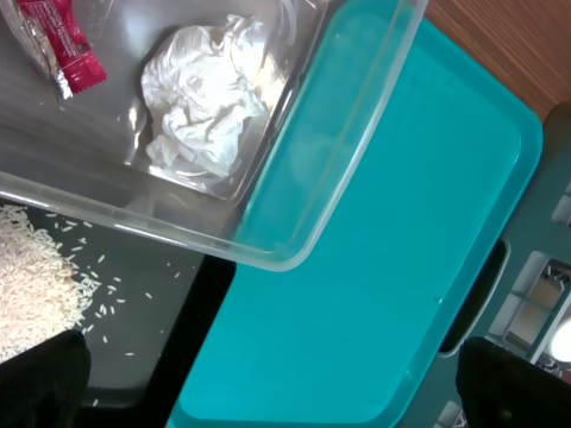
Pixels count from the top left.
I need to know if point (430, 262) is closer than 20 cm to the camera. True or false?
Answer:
false
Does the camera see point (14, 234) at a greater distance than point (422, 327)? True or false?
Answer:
false
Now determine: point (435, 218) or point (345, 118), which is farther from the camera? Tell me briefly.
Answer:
Comparing point (345, 118) and point (435, 218), the more distant object is point (435, 218).
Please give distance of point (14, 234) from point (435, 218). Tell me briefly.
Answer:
Taking depth into account, point (14, 234) and point (435, 218) are 37.1 cm apart.
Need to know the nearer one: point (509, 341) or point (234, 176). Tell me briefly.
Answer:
In the comparison between point (509, 341) and point (234, 176), the closer to the camera is point (234, 176).
